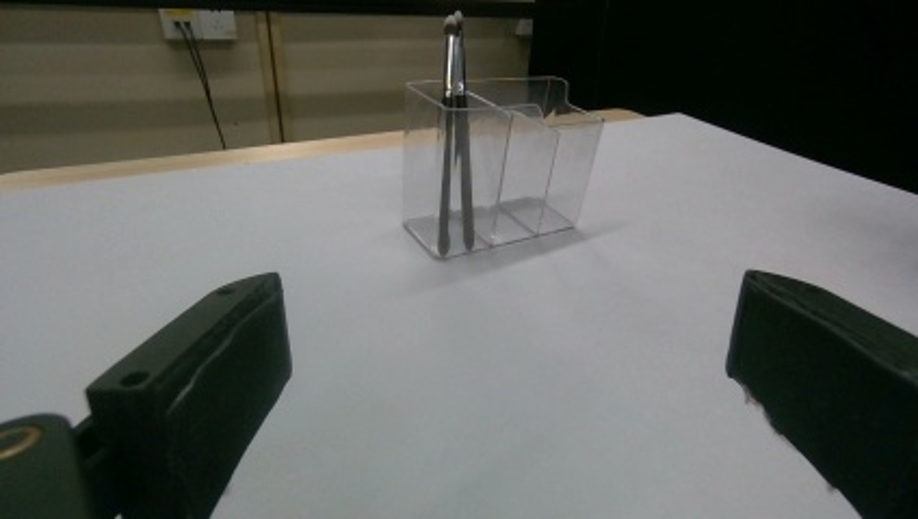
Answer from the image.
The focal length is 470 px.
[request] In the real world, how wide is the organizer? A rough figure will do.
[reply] Approximately 13 cm
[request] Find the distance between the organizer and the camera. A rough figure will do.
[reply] Approximately 30 cm
